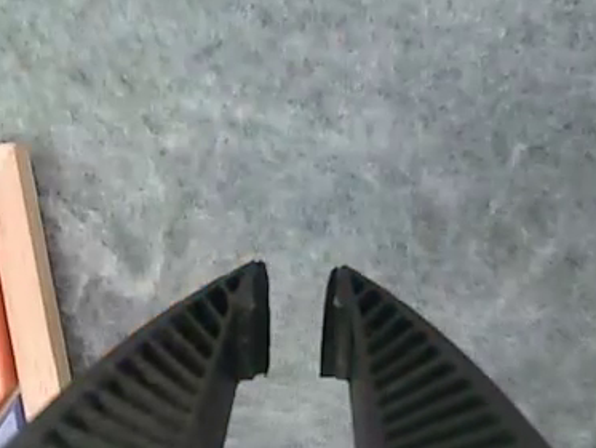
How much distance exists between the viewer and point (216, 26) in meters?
0.195

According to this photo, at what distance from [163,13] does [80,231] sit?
0.063 metres

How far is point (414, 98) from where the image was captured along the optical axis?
19.4 centimetres

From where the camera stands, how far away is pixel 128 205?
0.637 feet

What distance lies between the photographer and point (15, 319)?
186 millimetres

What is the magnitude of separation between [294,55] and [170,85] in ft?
0.114

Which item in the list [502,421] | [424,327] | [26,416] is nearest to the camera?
[502,421]

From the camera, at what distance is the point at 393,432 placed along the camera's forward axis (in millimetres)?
93

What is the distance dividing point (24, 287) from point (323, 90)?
0.092 m

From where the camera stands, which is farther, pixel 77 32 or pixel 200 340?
pixel 77 32

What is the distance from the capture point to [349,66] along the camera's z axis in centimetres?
19.5

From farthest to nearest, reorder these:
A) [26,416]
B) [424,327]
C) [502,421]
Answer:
[26,416], [424,327], [502,421]

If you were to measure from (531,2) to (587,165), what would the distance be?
4.8cm

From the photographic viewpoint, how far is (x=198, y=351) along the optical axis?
0.364ft

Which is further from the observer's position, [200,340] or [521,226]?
[521,226]

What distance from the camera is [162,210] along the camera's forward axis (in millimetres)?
194

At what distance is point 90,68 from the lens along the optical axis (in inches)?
7.68

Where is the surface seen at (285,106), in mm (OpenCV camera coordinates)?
(-4, -32, 194)

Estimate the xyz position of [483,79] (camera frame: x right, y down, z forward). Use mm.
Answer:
(51, -40, 194)

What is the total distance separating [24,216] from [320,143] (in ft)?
0.257

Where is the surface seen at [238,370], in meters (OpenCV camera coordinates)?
(-0.010, 0.024, 0.120)

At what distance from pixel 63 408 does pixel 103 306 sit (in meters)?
0.103
